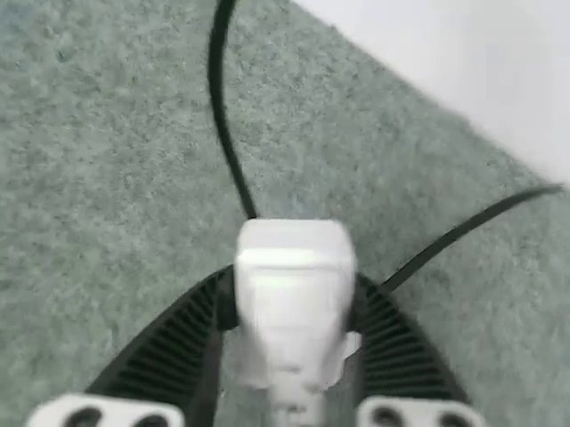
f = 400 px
point (109, 74)/point (522, 253) farther from lens: point (522, 253)
camera depth of point (28, 259): 14 centimetres
distance camera to point (461, 355): 18 centimetres
